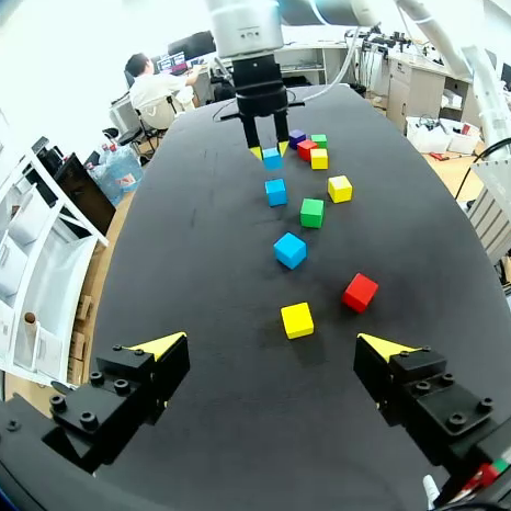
How far should the jaws open to grab the blue cube at (290, 248)? Report lengths in cm. No need to be exact. Number only.
Answer: 4
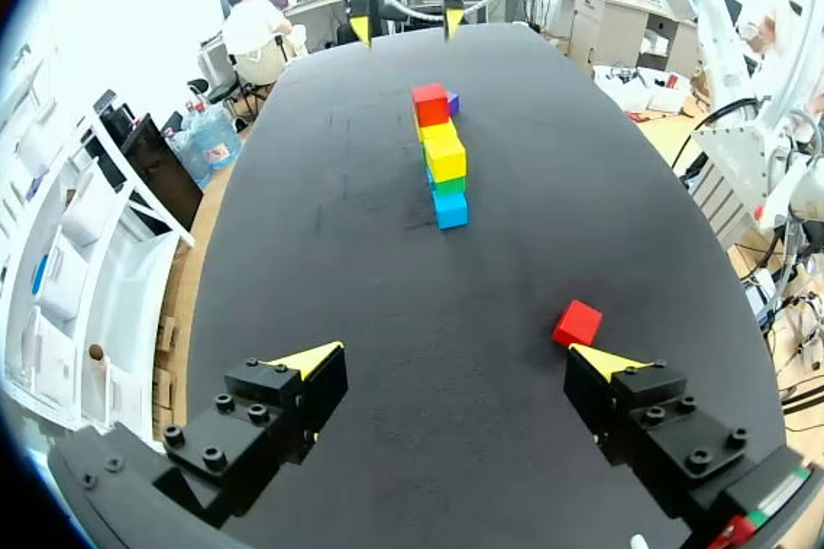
How far should the jaws open to grab the yellow cube at (445, 154)? Report lengths in cm. No need to be exact. Number only.
Answer: 3
